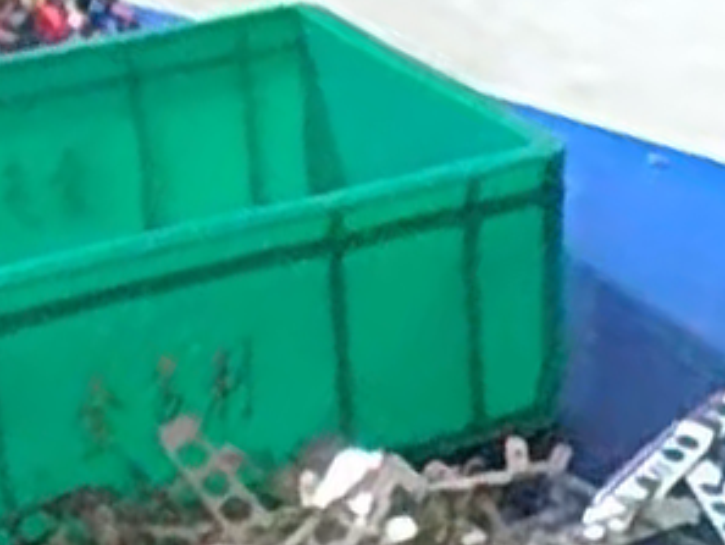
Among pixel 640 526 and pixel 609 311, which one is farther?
pixel 609 311

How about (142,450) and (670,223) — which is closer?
(142,450)

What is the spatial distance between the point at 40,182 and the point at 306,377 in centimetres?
30.0

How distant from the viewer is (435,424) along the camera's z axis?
0.863 metres

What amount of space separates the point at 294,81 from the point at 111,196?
131mm

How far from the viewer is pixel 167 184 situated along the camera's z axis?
1.083 metres

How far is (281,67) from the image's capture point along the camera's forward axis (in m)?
1.080

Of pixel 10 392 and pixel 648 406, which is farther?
pixel 648 406

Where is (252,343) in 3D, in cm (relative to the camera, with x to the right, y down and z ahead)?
(-5.0, 3.2, 81.5)

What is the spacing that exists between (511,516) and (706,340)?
11.13 inches

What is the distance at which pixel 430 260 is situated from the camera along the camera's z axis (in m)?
0.834

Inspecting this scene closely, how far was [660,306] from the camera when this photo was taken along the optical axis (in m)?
1.014

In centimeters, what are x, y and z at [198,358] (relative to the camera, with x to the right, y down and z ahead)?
(-7.3, 3.8, 80.4)

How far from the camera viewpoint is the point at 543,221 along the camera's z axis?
2.800ft

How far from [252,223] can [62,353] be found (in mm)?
101

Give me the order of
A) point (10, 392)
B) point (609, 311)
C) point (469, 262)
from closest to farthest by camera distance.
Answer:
point (10, 392) < point (469, 262) < point (609, 311)

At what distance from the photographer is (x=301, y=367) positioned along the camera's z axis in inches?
32.40

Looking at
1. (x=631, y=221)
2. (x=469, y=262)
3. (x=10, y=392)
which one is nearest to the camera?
(x=10, y=392)

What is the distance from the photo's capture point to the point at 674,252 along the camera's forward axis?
3.567ft

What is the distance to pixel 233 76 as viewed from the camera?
1074 millimetres

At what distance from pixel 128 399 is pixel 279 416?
0.235ft

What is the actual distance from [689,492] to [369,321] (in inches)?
6.29

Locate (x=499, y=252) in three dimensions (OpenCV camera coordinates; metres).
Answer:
(0.064, -0.009, 0.850)
